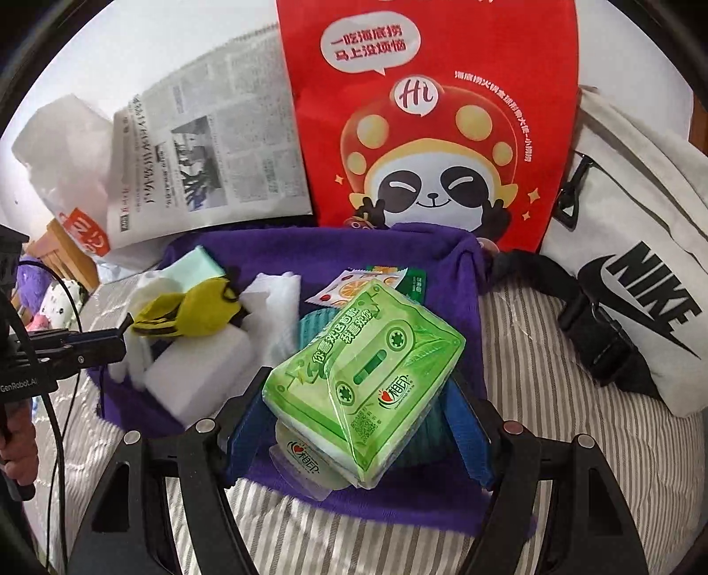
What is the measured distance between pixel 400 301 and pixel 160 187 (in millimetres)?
313

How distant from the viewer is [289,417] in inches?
3.56

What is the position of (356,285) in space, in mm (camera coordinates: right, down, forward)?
(-2, -12, 220)

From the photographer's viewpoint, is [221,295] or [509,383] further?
[221,295]

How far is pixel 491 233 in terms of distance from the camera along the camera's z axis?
22.3cm

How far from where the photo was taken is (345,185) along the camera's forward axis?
226 millimetres

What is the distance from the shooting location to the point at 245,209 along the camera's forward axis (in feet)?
0.848

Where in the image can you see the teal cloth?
[317,325]

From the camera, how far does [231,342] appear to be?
6.82 inches

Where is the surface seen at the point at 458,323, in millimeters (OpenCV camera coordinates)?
(67, 16, 178)

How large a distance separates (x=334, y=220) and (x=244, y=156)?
0.112 metres

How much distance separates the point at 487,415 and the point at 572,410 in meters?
0.142

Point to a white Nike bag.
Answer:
[633,248]

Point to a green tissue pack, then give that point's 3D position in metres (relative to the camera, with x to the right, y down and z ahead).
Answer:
(367, 376), at (0.003, 0.028, 0.098)

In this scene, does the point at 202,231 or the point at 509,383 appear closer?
the point at 509,383

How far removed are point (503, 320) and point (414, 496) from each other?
0.520 ft

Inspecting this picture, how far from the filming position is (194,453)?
58 mm

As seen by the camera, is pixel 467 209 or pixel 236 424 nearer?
pixel 236 424

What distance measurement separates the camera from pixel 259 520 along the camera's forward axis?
12.4 centimetres

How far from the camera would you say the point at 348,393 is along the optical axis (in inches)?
3.72
